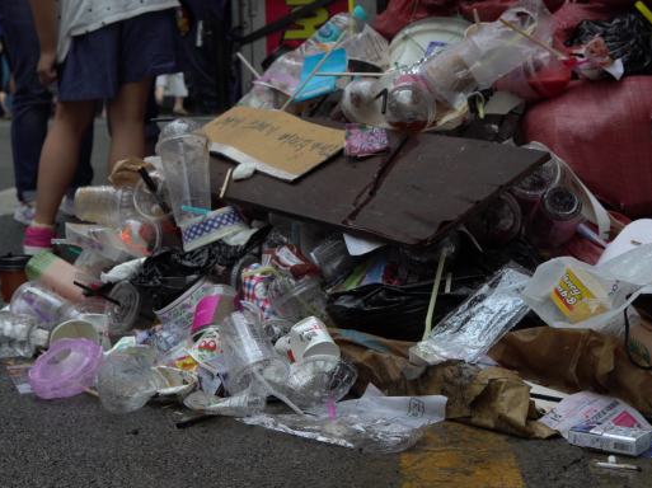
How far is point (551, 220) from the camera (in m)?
3.043
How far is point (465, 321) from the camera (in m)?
2.549
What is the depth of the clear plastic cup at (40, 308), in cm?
315.4
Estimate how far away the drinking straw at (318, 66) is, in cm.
378.7
